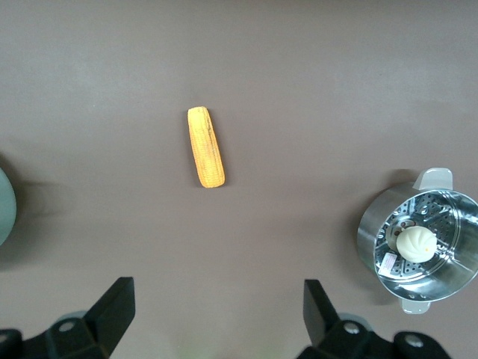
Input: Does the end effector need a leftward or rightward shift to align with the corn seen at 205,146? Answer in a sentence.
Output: Relative to the gripper, the corn seen at 205,146 is on the left.
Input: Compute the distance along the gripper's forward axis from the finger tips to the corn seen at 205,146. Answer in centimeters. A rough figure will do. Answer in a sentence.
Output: In the gripper's forward direction, the gap from the tips to the corn seen at 205,146 measures 38 centimeters.
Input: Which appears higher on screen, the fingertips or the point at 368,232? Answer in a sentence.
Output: In the camera image, the point at 368,232 appears higher than the fingertips.
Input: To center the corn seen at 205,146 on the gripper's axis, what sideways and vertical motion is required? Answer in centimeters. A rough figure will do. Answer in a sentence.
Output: To center the corn seen at 205,146 on the tool axis, the gripper moves 5 centimeters to the left and 8 centimeters up.
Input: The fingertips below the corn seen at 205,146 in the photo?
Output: Yes.
